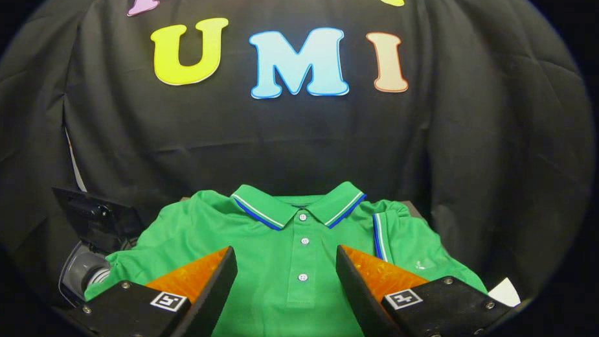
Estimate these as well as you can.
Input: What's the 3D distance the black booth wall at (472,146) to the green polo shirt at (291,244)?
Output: Best guess: 739 mm.
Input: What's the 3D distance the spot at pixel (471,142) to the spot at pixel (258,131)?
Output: Best guess: 798 mm.
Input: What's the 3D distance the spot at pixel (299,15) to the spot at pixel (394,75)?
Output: Best guess: 447 mm.
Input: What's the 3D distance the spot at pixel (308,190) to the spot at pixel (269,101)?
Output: Best guess: 431 mm.
